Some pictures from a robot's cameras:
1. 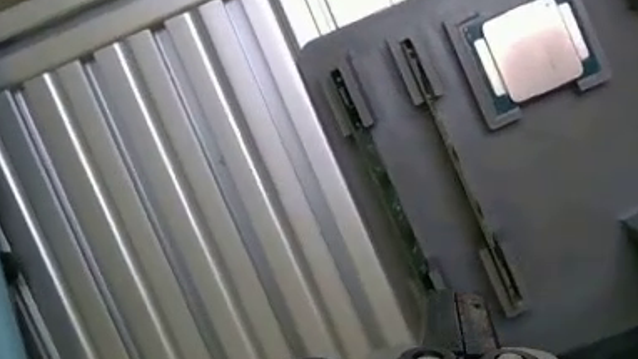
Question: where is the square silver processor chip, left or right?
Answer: Right.

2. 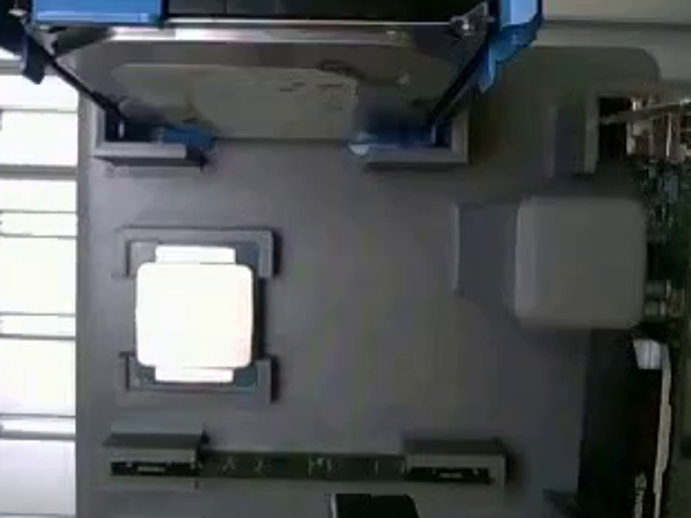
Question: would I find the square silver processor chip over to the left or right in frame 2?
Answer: Left.

